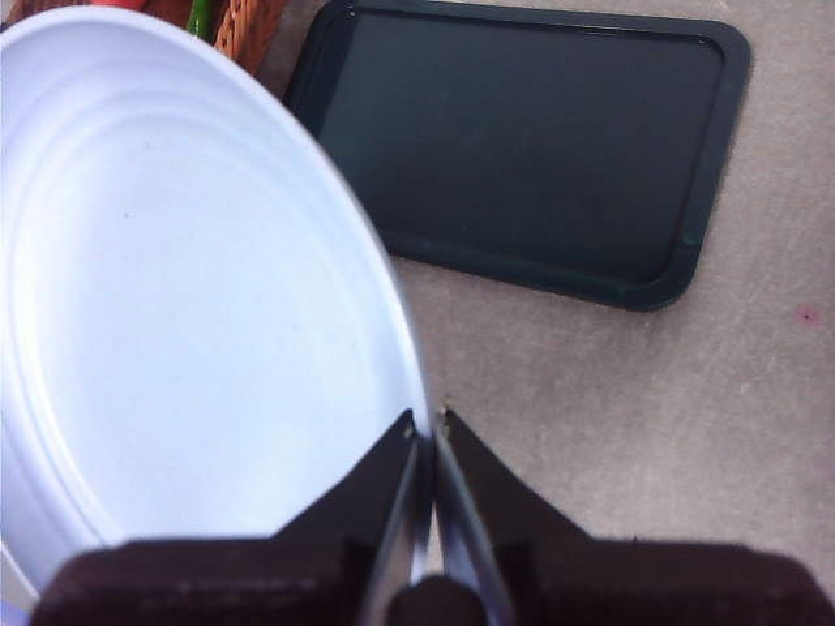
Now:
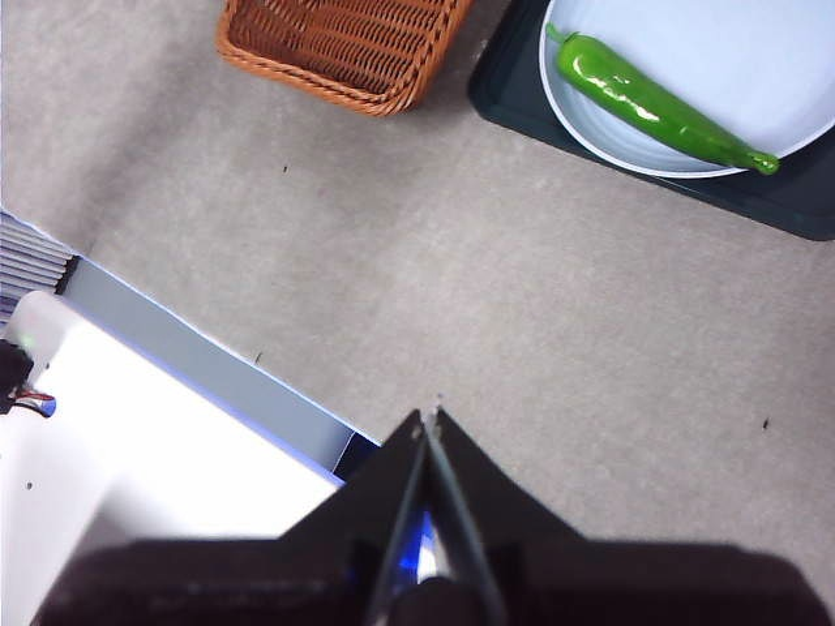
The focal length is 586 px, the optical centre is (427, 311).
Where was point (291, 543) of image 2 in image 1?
on the gripper
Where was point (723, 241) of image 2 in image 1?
[549, 328]
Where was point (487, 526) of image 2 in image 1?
on the gripper
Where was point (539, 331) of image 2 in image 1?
hidden
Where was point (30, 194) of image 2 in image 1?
out of view
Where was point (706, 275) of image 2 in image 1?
[538, 370]
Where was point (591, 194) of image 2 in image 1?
hidden
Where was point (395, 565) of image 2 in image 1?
on the gripper
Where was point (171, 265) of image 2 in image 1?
out of view
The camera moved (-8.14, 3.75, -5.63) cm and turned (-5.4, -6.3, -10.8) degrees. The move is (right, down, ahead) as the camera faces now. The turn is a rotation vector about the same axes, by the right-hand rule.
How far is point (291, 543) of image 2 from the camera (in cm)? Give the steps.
In image 1: it moves with the camera, so can't triangulate
Depth by eye: about 5.8 cm
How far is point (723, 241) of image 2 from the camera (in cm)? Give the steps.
In image 1: (549, 328)
Lens distortion: small
Without the rotation = (549, 328) rotated by (5.4, 6.3, 10.8) degrees = (617, 302)
Disparity in x = 617 - 723 = -106 px
Pixels from centre = 617 - 427 = 190 px
Depth = (focal length * move right - pixels from centre * move ahead) / disparity = (586 * (-8.14) - 190 * (-5.63)) / (-106) = (-4770.04 - (-1069.7)) / (-106) = -3700.34 / (-106) = 34.9 cm
